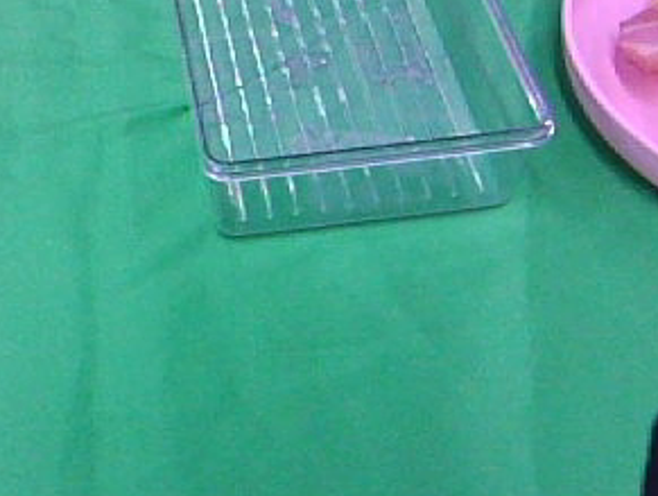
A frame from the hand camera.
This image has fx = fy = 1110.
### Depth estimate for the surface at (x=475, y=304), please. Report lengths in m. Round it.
0.44

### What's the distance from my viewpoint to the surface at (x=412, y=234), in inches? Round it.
18

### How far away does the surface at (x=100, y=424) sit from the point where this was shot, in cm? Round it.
39

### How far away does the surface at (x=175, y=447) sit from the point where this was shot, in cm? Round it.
39

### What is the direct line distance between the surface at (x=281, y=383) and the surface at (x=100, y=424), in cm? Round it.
7

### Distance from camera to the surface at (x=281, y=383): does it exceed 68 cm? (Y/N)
N

